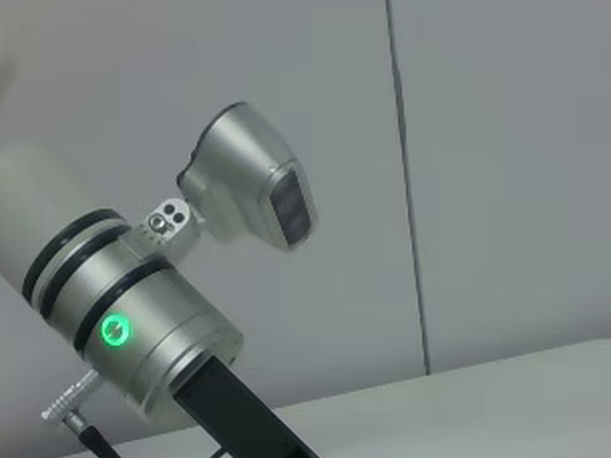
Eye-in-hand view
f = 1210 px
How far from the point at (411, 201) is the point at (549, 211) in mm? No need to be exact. That's roughly 110 millimeters.
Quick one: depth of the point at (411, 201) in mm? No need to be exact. 876 millimeters or so.
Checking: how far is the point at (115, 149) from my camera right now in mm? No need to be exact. The camera is 822 millimeters from the point at (115, 149).
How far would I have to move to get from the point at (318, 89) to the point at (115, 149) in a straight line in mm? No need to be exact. roughly 144 millimeters
